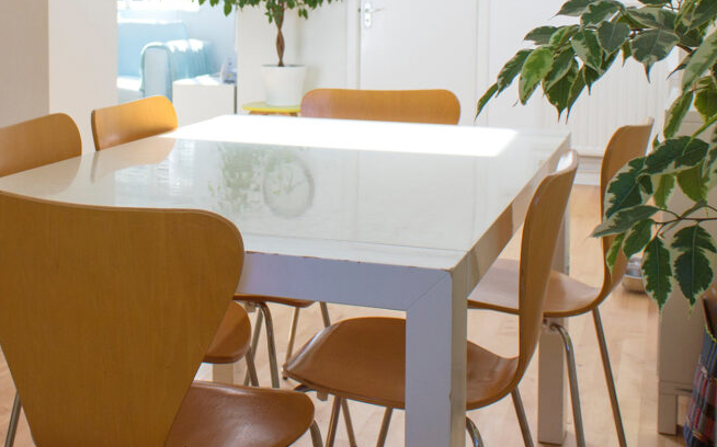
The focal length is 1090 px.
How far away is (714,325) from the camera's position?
8.65ft

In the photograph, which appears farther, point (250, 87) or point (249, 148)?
point (250, 87)

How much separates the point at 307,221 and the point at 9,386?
164cm

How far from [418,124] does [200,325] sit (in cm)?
187

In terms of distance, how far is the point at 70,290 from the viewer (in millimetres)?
1427

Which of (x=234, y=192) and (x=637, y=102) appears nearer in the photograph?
(x=234, y=192)

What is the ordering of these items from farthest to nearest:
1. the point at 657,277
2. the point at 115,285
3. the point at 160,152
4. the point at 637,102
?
1. the point at 637,102
2. the point at 160,152
3. the point at 115,285
4. the point at 657,277

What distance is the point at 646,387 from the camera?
10.4ft

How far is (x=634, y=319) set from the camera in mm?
3842

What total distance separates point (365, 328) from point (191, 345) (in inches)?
32.7

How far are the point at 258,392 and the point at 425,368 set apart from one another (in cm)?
47

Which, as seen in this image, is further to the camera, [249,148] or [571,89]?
[249,148]

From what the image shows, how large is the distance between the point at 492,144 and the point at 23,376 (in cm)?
154

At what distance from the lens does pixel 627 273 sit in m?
4.31

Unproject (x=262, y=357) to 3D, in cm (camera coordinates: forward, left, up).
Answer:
(336, 29, -41)

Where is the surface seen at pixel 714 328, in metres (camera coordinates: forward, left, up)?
(2.63, -0.85, -0.25)

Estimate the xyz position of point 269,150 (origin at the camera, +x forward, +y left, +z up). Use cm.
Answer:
(261, 21, 17)

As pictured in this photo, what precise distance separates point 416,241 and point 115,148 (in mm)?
1191

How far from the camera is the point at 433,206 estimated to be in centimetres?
190

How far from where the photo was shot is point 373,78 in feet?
22.7

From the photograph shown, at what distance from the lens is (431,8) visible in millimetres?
6739

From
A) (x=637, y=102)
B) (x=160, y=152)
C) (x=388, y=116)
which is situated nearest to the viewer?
(x=160, y=152)

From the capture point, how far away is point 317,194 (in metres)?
2.02
